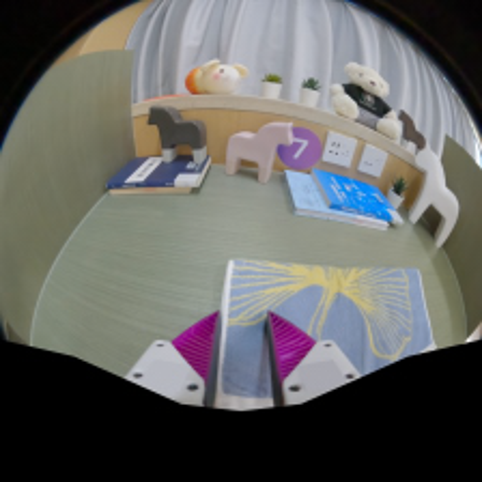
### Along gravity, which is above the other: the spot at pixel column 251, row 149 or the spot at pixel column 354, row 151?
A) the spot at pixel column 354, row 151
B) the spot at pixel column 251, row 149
A

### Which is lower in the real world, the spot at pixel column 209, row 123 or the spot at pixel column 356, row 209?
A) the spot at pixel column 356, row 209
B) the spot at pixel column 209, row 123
A

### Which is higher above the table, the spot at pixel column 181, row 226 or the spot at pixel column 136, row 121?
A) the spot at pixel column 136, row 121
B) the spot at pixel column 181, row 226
A

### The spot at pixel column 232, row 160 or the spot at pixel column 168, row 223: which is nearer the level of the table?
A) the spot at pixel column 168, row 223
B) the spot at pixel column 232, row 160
A

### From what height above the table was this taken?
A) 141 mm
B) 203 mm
B

